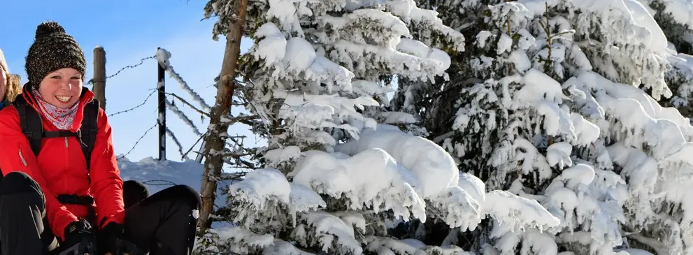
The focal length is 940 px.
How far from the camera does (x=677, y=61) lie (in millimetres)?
11918

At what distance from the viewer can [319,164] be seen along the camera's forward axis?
7246mm

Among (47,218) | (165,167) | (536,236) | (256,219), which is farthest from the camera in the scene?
(165,167)

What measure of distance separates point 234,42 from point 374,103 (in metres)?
1.51

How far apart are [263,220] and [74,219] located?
12.6 feet

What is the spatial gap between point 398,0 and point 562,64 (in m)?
2.45

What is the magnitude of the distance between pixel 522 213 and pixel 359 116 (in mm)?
1566

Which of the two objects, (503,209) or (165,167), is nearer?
(503,209)

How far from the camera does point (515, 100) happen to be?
9191 millimetres

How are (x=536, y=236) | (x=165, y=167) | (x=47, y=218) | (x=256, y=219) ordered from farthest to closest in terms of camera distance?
(x=165, y=167), (x=536, y=236), (x=256, y=219), (x=47, y=218)

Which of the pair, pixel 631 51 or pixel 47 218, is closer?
pixel 47 218

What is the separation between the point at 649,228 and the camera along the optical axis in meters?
9.80

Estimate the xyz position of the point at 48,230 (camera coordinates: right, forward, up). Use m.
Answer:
(-1.11, 3.51, -0.38)

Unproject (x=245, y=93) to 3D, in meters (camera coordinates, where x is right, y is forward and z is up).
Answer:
(-0.87, 8.17, 0.29)

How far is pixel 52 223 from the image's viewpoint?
3622mm

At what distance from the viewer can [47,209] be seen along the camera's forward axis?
3.66m

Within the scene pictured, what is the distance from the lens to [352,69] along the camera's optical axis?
8.19 metres

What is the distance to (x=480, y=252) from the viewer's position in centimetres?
935

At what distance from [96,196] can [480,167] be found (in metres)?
6.31

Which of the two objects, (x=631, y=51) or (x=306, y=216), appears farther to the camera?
(x=631, y=51)

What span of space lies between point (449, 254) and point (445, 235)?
2.13m

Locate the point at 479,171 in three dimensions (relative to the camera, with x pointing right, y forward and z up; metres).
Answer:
(1.37, 9.68, -0.45)

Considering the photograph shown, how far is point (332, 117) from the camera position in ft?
24.3
